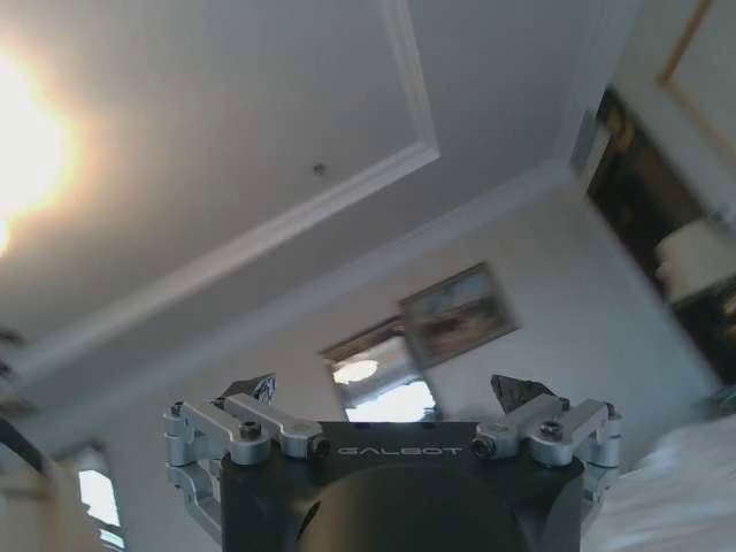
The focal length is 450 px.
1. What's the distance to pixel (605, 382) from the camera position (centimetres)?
Roughly 325.7 centimetres.
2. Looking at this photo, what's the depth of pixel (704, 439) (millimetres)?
Roughly 1178 millimetres.
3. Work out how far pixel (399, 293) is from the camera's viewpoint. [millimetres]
Roughly 3841 millimetres.
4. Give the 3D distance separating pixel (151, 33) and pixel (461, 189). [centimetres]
Roughly 248.3 centimetres.
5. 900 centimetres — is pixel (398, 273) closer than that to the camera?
Yes.
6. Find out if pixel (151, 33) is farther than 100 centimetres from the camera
Yes.
